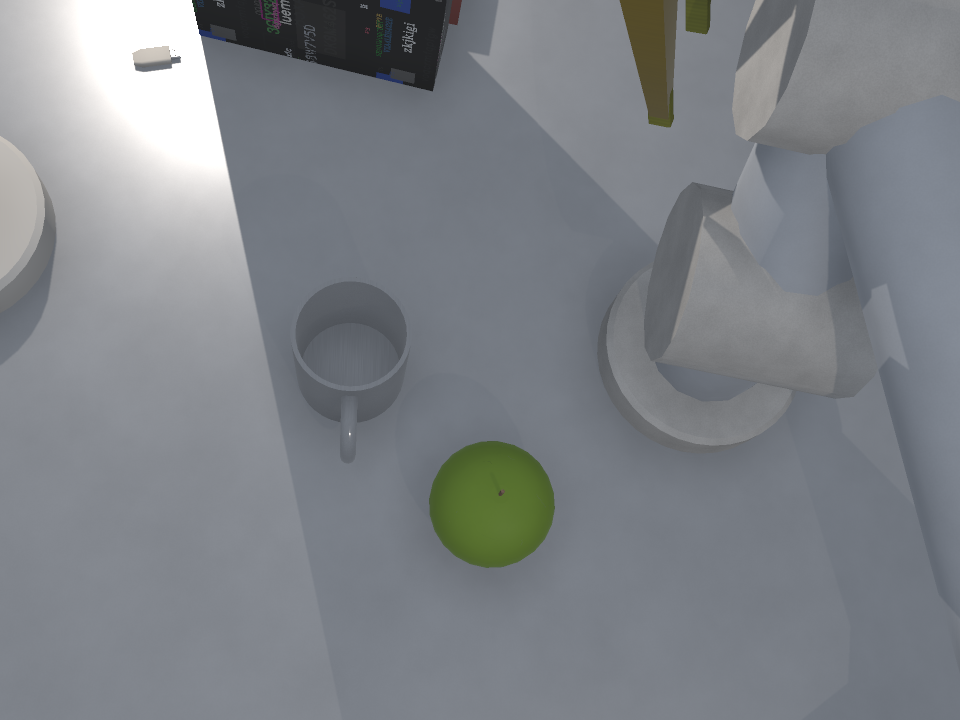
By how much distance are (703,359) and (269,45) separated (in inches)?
16.25

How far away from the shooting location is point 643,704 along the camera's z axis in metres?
0.664

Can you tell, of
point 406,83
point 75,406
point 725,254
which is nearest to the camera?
point 725,254

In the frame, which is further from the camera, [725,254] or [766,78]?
[725,254]

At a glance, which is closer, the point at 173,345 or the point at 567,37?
the point at 173,345

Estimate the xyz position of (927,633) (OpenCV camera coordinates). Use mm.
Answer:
(312, 190, 702)

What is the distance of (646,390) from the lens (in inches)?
27.19

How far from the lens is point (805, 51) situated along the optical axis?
45.0 centimetres

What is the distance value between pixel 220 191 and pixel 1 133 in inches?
6.31

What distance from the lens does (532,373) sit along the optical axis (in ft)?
2.365

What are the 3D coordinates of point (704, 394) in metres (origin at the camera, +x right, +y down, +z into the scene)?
(0.152, 0.023, 0.681)

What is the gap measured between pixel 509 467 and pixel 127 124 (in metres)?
0.382

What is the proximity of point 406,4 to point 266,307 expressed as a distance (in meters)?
0.229

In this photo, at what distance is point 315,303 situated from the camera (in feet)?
2.116

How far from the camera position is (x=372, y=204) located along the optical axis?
74.3cm

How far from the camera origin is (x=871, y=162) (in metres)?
0.471

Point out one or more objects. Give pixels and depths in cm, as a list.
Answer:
- plug (155, 56): 75.0 cm

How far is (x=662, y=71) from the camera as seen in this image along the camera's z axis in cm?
49.1
